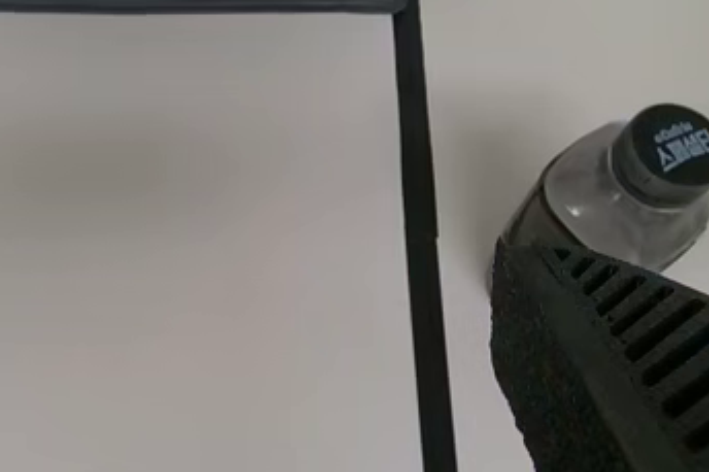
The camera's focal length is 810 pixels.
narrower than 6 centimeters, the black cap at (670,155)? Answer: yes
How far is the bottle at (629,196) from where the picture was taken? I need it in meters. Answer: around 0.318 meters
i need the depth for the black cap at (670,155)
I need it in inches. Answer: around 12.2 inches
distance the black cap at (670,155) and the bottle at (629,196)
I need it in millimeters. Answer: around 22 millimeters
